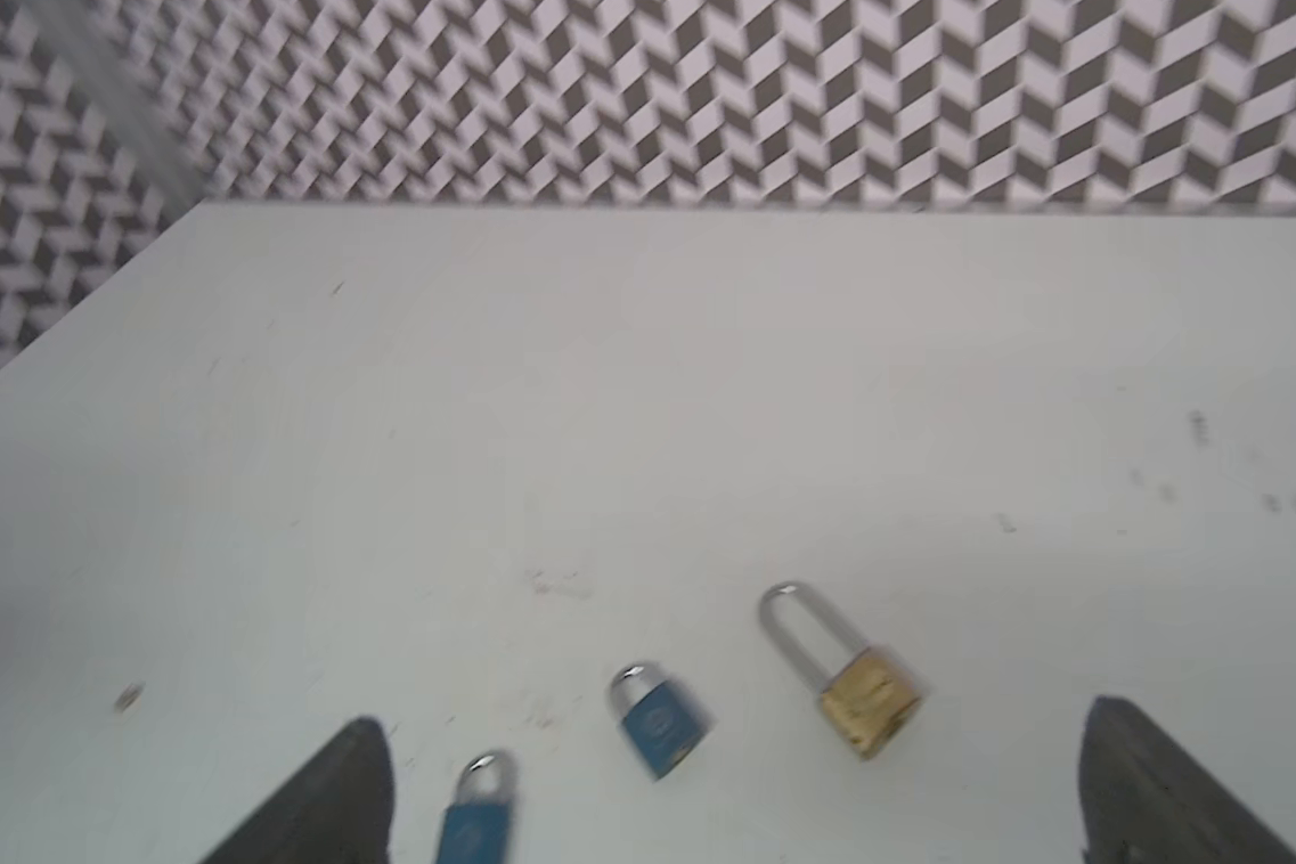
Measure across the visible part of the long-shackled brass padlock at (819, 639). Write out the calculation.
True size ≈ 7.3 cm
Endpoints: (775, 586), (896, 731)
Size in the image = √((896 − 775)² + (731 − 586)²) = 189 px
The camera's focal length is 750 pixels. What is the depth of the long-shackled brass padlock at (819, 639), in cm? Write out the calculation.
Distance = focal length × true size / size in the image = 750 × 7.3 / 189 = 29.0 cm
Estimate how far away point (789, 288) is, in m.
0.468
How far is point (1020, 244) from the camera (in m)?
0.456
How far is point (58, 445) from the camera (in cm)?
50.0
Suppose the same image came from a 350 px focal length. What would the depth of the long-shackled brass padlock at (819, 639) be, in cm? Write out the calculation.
Distance = focal length × true size / size in the image = 350 × 7.3 / 189 = 13.5 cm
